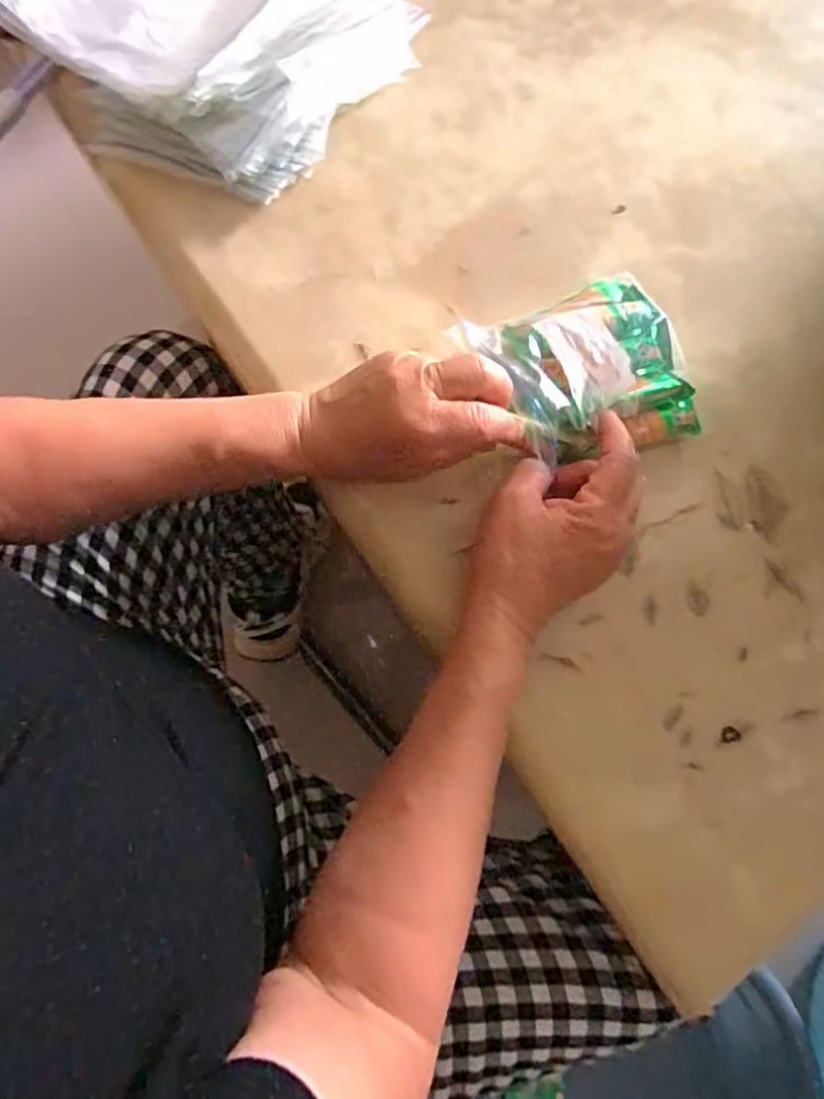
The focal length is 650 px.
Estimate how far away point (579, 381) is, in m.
0.37
